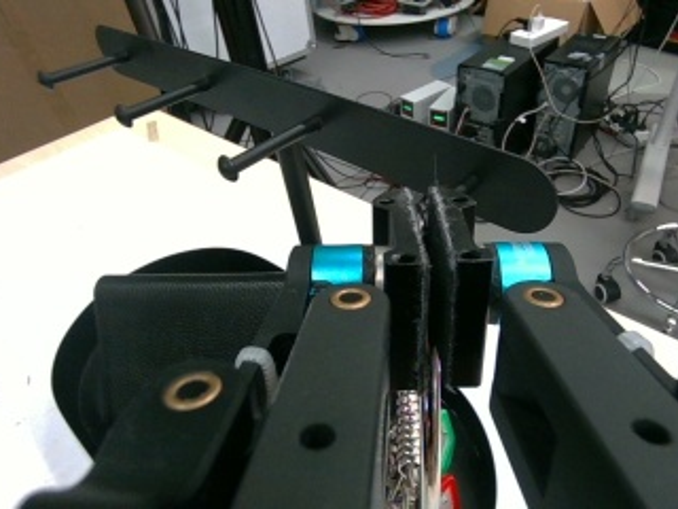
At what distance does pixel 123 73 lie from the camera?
0.251m

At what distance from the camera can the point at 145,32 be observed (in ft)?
6.018

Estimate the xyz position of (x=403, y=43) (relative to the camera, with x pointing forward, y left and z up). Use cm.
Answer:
(258.7, -37.2, 120.0)

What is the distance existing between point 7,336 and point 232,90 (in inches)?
11.57

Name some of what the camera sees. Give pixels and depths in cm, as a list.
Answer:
- black peg rack [359,128]: 16.1 cm

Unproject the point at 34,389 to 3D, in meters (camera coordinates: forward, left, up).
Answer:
(0.326, 0.202, -0.090)

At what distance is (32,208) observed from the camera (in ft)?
1.639

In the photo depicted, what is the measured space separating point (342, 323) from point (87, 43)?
1.996 m

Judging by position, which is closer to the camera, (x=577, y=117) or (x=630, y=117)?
(x=577, y=117)

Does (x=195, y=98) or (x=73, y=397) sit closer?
(x=195, y=98)

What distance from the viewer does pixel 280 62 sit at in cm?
225.9

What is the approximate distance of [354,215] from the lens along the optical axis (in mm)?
439

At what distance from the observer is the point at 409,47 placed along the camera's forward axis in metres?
2.518

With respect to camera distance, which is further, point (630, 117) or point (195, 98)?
point (630, 117)

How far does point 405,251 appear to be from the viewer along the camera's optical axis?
0.092 metres

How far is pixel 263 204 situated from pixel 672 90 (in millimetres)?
1413

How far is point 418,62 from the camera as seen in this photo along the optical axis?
2346 millimetres
